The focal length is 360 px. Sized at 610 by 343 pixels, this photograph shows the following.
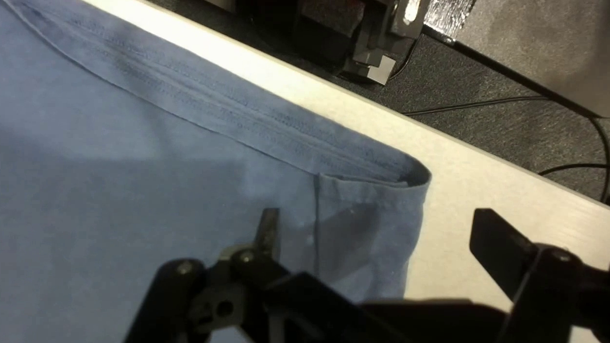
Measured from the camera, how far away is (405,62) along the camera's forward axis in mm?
936

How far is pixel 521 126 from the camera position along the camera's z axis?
990mm

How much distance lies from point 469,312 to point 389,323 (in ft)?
0.076

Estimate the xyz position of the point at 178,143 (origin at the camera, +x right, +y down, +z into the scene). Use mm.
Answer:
(-89, -20, 252)

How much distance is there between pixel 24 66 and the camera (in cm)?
23.7

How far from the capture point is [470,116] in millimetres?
978

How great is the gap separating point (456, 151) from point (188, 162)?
19.4 centimetres

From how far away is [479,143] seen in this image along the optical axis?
39.24 inches

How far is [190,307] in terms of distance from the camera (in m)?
0.092

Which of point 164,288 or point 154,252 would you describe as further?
point 154,252

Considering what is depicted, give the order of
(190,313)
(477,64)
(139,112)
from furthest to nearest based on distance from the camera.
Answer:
(477,64) > (139,112) > (190,313)

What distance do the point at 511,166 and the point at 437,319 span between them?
0.703ft

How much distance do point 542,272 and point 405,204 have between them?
0.157 m

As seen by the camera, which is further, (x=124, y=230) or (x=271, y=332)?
(x=124, y=230)

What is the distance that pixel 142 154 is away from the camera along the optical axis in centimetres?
25.2

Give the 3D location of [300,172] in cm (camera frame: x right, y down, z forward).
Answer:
(-0.3, 0.1, 26.2)

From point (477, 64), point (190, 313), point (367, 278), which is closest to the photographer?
point (190, 313)

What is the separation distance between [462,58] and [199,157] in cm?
89.4

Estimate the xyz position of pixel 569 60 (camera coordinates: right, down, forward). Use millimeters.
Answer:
(188, -79, 253)

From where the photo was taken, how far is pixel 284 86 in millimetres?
251

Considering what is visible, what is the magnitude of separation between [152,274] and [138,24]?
0.175 meters

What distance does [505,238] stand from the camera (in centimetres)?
13.2

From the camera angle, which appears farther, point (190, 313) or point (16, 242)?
point (16, 242)
